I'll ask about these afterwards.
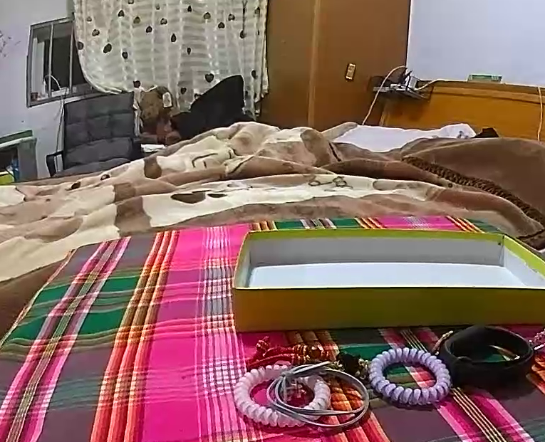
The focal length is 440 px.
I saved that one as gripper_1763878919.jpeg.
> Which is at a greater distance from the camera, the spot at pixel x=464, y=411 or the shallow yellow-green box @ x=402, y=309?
shallow yellow-green box @ x=402, y=309
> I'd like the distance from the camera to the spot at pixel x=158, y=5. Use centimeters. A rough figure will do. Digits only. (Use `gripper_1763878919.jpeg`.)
254
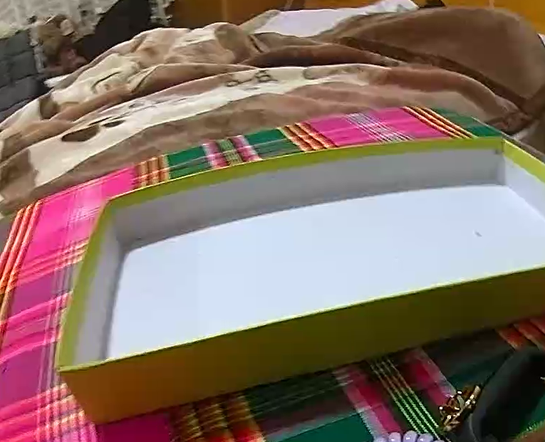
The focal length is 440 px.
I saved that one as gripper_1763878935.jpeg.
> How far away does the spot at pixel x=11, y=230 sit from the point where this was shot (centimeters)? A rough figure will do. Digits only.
36
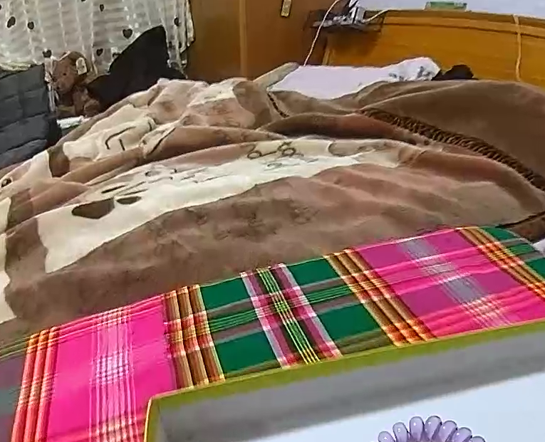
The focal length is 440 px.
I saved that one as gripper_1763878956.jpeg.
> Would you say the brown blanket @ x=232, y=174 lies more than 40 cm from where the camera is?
yep
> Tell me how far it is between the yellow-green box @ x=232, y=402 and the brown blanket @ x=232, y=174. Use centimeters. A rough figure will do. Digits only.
61
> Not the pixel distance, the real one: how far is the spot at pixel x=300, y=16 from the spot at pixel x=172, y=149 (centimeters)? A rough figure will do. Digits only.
126
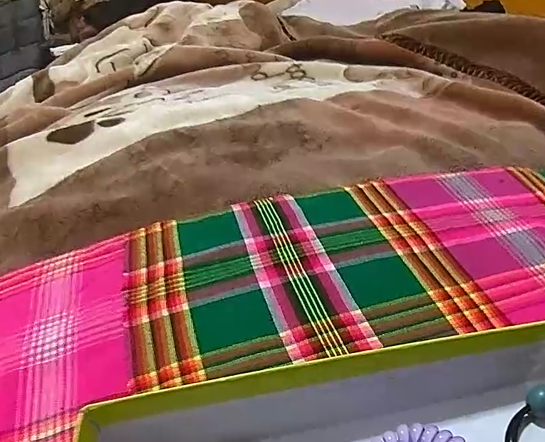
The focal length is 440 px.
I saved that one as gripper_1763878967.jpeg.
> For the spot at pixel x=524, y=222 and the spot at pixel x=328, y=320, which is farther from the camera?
spot at pixel x=524, y=222
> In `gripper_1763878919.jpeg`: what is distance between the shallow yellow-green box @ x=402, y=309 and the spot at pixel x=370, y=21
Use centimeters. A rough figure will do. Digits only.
226
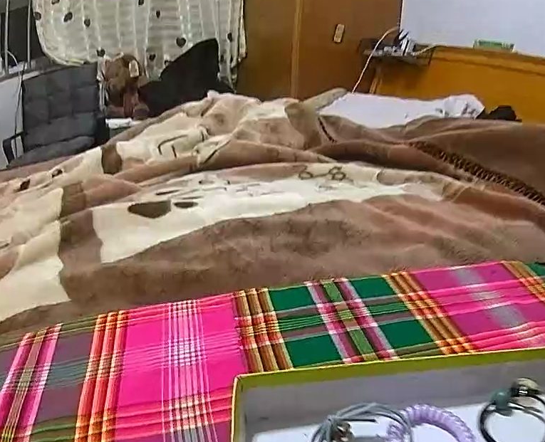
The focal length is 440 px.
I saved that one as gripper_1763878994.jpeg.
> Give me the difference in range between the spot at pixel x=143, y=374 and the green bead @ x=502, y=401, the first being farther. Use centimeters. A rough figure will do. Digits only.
6
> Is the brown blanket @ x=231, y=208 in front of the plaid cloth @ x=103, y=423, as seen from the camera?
nope
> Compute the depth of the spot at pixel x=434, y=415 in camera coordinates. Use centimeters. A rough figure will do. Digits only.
23
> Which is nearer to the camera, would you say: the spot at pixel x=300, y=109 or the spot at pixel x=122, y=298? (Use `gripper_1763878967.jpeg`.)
spot at pixel x=122, y=298
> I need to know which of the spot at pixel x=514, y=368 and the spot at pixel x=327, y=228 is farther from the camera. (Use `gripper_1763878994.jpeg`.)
spot at pixel x=327, y=228
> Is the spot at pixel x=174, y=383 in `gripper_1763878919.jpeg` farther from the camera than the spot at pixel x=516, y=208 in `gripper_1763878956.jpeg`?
nope
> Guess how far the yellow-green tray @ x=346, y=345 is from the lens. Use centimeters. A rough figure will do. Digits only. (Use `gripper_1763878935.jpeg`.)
16
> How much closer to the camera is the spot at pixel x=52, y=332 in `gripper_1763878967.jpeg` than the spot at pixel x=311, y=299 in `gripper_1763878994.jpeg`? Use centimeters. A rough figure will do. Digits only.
17
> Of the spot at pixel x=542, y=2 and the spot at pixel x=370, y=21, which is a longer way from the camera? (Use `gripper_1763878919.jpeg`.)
spot at pixel x=370, y=21
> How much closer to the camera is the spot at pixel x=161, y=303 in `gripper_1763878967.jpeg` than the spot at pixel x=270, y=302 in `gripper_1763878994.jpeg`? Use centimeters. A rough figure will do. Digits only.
16
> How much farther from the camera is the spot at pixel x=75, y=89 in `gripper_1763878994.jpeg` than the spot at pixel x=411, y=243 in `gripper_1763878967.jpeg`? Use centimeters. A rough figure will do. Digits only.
195
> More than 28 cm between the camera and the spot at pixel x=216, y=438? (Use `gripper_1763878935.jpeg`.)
nope
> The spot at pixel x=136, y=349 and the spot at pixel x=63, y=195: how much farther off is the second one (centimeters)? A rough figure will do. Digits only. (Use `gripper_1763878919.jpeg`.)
97
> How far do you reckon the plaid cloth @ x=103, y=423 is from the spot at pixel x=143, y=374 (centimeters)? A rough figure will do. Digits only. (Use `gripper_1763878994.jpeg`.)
5
